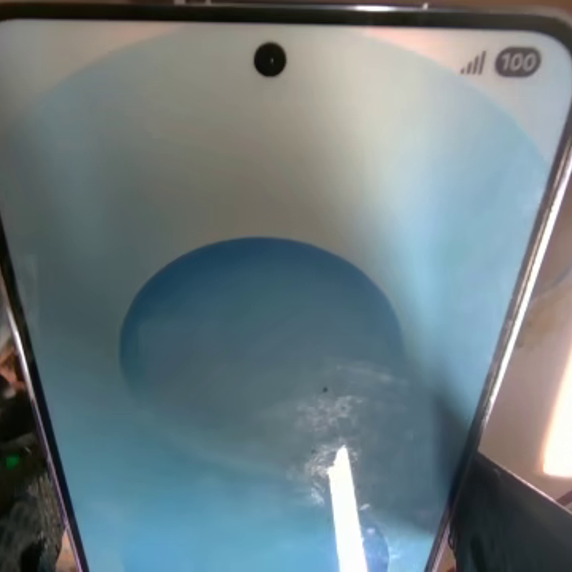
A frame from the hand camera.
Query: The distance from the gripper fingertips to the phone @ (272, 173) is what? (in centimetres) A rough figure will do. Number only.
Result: 6
